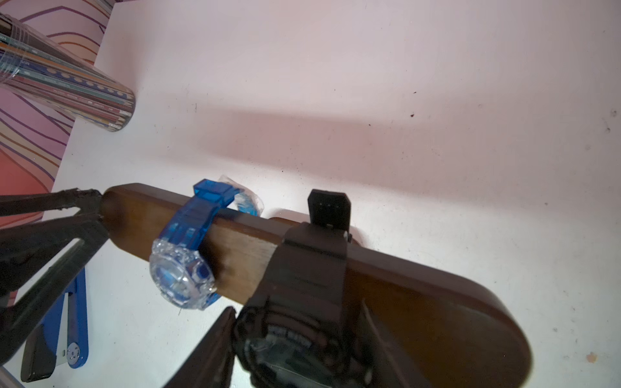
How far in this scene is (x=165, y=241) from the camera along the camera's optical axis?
11.6 cm

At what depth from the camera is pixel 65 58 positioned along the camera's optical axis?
1.050 feet

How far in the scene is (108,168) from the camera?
397 millimetres

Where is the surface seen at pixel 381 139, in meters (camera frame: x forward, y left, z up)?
(0.261, -0.098, 0.060)

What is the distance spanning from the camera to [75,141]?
442 mm

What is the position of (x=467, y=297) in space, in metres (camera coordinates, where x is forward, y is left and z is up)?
(0.083, -0.064, -0.037)

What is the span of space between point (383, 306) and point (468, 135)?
0.230 meters

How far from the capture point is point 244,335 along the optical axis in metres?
0.078

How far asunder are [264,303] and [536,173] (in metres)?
0.282

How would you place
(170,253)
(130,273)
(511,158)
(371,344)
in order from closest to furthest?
(371,344), (170,253), (511,158), (130,273)

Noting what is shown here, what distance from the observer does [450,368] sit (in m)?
0.086

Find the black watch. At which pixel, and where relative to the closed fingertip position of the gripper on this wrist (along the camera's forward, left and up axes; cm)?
(312, 265), offset (-0.7, -0.4, 2.3)

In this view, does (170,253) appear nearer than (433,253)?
Yes

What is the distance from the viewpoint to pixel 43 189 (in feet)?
1.528

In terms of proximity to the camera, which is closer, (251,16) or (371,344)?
(371,344)

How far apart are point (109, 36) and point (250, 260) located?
0.632m

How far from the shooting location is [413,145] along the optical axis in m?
0.249

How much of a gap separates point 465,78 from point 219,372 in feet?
1.069
